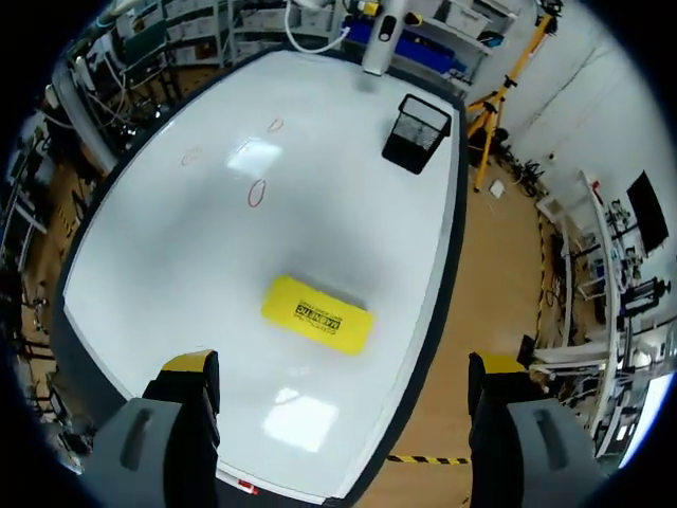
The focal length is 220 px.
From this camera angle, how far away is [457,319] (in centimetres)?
112.9

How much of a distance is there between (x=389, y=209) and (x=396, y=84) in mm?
429

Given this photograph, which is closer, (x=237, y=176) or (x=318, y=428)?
(x=318, y=428)

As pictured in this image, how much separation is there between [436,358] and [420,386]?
0.976 metres

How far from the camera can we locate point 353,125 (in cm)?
35.0

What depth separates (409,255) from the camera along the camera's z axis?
28.1cm

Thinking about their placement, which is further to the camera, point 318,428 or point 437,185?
point 437,185

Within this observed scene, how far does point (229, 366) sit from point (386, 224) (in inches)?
10.27

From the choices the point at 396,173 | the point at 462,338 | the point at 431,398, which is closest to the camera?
the point at 396,173

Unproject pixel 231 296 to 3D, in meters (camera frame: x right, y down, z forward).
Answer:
(-0.127, 0.043, 0.227)

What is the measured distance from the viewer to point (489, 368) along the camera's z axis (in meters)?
0.066

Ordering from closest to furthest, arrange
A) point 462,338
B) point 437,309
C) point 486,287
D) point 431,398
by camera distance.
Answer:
point 437,309 → point 431,398 → point 462,338 → point 486,287

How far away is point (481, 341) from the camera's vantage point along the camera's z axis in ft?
3.630

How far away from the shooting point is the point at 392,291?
262mm

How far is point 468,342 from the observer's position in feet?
3.585

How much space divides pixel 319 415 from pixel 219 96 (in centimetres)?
59.9

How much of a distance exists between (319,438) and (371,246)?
9.58 inches

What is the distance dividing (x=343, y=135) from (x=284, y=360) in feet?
1.124

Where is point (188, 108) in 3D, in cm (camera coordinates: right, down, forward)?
(-33.9, -32.9, 31.3)

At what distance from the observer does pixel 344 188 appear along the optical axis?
0.297 metres

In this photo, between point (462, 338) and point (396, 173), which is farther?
point (462, 338)

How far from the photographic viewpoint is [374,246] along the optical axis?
10.89 inches

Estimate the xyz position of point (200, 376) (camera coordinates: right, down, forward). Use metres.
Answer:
(-0.055, 0.045, 0.064)
